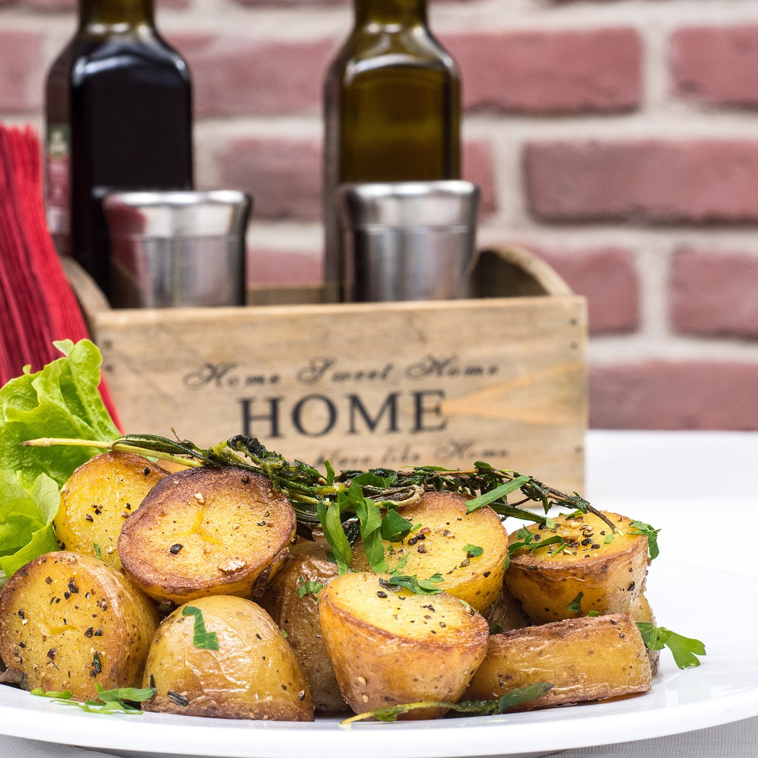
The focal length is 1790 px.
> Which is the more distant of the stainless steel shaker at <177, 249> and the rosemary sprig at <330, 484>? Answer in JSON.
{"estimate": "stainless steel shaker"}
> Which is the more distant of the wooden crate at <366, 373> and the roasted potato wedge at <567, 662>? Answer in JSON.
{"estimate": "wooden crate"}
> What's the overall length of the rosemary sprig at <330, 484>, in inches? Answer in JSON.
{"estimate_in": 5.7}
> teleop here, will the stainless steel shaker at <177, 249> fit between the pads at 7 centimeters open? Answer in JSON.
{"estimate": true}
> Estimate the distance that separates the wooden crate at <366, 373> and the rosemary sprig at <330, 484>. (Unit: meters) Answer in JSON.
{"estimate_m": 0.240}
